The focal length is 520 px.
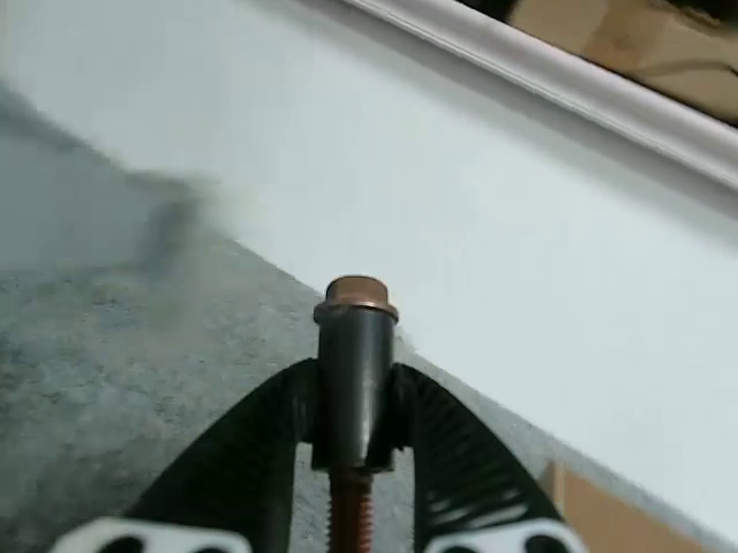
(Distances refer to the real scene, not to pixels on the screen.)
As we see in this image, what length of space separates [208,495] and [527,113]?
398 millimetres

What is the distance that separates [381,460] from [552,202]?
1.139 feet

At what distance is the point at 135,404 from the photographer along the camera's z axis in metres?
0.27

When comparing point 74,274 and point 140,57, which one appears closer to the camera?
point 74,274

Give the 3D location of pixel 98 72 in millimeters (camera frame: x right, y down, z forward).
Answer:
(-298, -215, 547)

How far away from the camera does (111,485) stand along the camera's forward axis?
0.22 m

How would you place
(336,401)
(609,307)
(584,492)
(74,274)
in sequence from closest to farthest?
(336,401)
(584,492)
(74,274)
(609,307)

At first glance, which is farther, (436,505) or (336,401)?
(336,401)

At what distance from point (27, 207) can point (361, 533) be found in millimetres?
402

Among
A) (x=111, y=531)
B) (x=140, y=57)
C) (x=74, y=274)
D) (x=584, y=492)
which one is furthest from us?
(x=140, y=57)

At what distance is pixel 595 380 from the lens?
1.414 feet

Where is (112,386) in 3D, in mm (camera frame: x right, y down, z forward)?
(-140, 57, 270)

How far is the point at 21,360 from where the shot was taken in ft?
0.85

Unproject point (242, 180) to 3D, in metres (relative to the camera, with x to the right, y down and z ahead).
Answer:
(-0.137, -0.095, 0.509)

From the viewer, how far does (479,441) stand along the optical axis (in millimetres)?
99

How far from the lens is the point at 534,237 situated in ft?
1.40

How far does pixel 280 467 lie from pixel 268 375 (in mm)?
258

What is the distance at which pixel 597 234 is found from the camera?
41.1 cm

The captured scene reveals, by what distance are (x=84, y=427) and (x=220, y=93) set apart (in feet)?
1.18

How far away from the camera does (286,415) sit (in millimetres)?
105

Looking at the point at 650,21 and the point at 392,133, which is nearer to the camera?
the point at 650,21

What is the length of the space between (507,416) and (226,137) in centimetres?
36.8

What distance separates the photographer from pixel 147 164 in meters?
0.55
